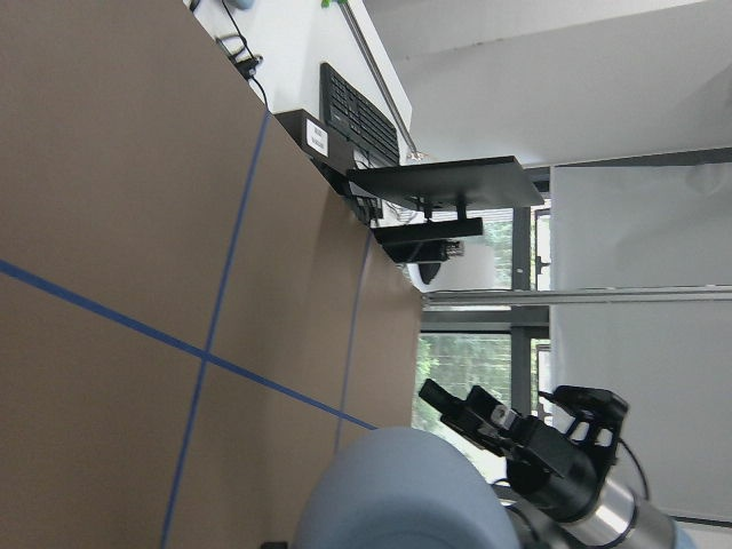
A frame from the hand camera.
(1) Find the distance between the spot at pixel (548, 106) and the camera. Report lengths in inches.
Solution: 99.6
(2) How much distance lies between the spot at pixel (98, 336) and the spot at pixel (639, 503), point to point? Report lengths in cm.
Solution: 58.0
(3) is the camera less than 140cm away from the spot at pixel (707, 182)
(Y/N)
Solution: N
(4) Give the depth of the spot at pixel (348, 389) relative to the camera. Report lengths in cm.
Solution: 106.2
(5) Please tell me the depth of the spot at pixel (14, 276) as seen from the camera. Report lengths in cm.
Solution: 47.0
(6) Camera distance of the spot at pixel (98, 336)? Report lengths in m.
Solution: 0.548
